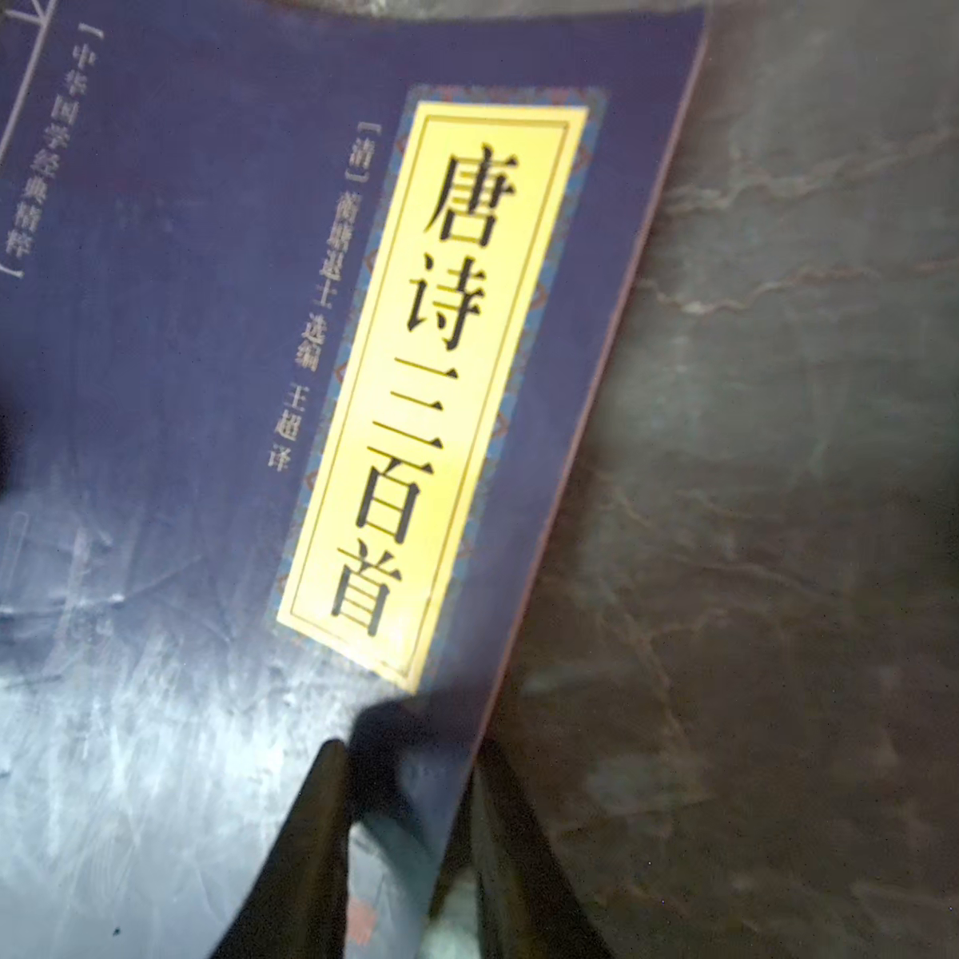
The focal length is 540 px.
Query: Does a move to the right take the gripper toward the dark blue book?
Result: No.
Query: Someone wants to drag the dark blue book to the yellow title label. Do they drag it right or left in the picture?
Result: Right.
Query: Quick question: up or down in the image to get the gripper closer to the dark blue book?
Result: Up.
